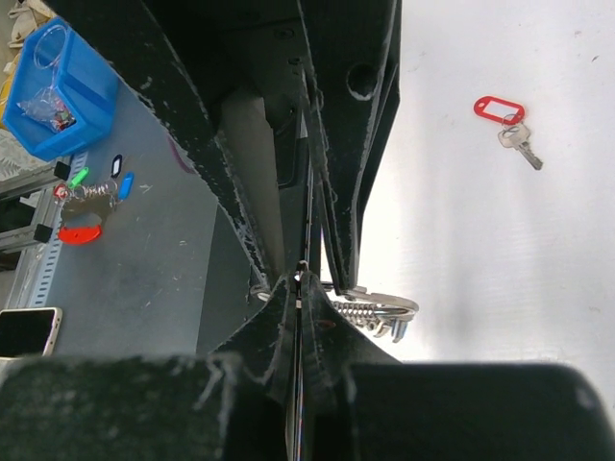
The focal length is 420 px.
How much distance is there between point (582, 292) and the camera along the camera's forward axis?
1.027ft

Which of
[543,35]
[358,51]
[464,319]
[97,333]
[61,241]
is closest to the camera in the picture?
[358,51]

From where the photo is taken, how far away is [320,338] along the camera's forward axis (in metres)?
0.087

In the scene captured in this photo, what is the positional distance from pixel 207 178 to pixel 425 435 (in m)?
0.109

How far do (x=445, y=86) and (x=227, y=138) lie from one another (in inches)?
15.01

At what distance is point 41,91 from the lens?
2.434 ft

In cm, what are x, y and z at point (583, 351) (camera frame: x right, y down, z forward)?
(20.1, 8.8, 30.0)

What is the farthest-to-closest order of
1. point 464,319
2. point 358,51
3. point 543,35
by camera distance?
point 543,35
point 464,319
point 358,51

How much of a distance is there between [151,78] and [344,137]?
0.167 feet

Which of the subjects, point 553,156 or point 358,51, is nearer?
point 358,51

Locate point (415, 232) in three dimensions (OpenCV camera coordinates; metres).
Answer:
(0.103, 0.002, 0.395)

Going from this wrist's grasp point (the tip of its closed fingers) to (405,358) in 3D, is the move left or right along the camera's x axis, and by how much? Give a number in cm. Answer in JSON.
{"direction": "right", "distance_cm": 8.7}

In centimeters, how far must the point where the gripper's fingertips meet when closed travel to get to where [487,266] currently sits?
25.6

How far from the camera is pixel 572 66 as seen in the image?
381 millimetres

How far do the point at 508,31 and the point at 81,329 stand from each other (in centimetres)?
64.8

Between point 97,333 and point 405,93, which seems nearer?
point 405,93

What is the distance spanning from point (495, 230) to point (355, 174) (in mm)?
287

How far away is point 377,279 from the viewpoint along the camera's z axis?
396mm

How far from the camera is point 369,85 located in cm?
9.9

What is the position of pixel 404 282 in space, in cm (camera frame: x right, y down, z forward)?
(8.9, 4.8, 38.2)

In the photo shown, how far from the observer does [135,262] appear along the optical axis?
1.884ft

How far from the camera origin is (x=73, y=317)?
0.596 meters

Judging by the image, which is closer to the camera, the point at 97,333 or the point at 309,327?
the point at 309,327

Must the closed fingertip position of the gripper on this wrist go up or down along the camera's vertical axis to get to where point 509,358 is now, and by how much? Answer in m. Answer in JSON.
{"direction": "down", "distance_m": 0.080}

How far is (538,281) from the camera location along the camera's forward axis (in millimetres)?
330

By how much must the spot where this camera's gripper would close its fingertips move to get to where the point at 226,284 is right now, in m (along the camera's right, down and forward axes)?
(-0.092, 0.044, 0.331)

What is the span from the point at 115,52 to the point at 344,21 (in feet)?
0.177
